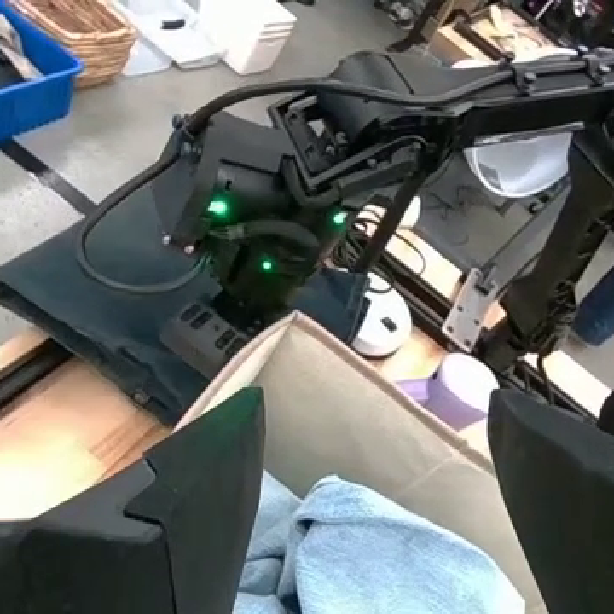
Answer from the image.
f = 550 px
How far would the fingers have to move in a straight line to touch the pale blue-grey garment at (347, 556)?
0.173 m
